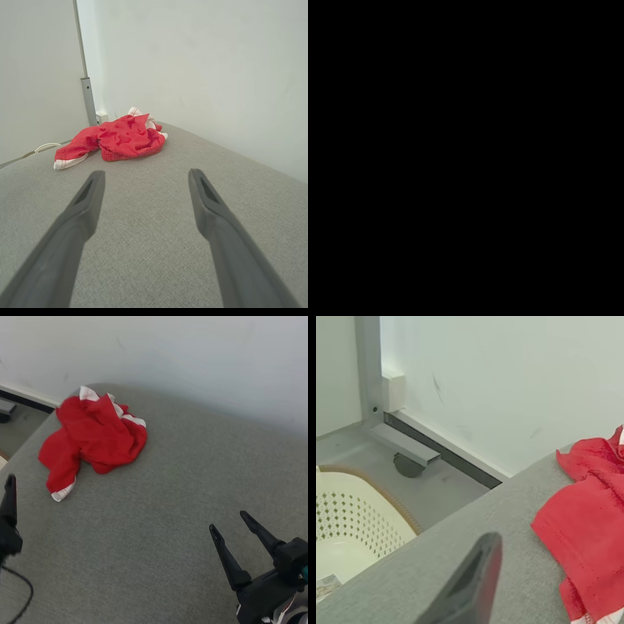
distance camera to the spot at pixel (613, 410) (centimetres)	65.0
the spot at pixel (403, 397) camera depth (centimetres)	99.6
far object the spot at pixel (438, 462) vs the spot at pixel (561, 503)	spot at pixel (438, 462)
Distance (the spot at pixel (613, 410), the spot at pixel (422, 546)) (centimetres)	45.9
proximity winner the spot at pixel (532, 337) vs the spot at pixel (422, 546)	spot at pixel (422, 546)
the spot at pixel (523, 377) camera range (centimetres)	75.3
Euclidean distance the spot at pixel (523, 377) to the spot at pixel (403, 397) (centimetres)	34.6
